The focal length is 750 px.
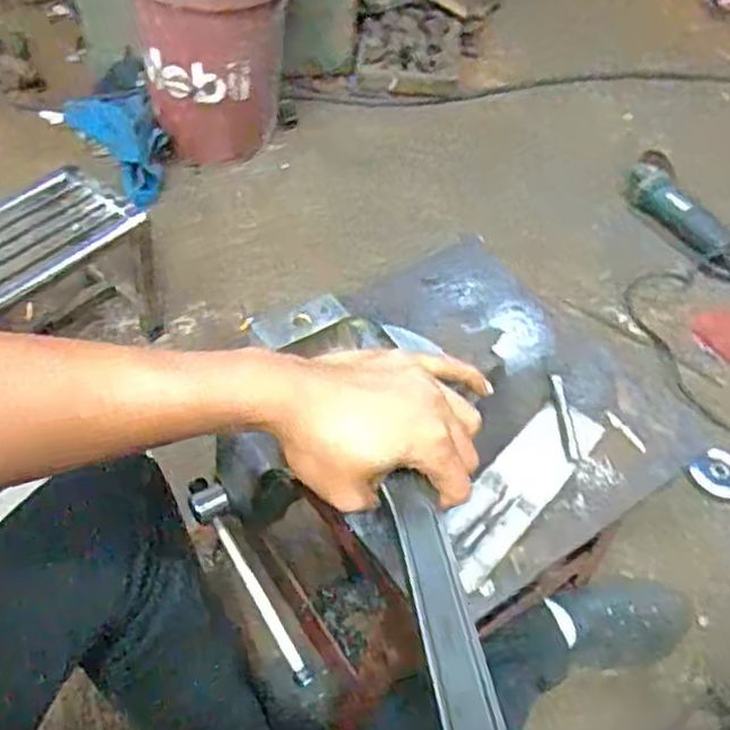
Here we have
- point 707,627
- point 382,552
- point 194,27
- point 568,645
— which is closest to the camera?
point 382,552

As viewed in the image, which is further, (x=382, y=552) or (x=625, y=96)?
(x=625, y=96)

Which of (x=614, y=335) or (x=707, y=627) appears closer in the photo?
(x=707, y=627)

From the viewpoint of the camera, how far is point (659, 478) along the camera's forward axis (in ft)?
2.409

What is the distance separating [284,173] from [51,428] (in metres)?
1.285

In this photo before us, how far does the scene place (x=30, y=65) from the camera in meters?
1.579

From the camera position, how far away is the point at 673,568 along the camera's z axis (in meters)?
1.097

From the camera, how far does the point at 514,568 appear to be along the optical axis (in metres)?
0.664

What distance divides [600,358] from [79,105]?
1.219m

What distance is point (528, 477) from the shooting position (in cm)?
71.0

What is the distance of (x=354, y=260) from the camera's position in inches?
57.13

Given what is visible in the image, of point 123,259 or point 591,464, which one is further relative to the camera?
point 123,259

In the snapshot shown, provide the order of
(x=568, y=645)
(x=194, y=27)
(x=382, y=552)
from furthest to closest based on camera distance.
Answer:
(x=194, y=27) → (x=568, y=645) → (x=382, y=552)

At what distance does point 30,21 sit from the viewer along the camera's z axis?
5.721 feet

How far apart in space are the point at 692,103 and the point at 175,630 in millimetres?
1753

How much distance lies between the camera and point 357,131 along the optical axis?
5.998 ft

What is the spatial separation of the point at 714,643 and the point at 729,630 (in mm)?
34

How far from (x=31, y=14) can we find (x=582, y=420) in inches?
66.28

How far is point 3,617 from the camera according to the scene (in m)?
0.502

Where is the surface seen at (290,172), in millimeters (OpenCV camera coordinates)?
(-161, -409, 1589)

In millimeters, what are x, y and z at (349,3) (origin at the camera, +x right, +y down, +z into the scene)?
(-36, -774, 1614)

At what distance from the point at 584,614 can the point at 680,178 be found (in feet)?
3.234

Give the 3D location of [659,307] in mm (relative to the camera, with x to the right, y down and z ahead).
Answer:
(532, -105, 1420)
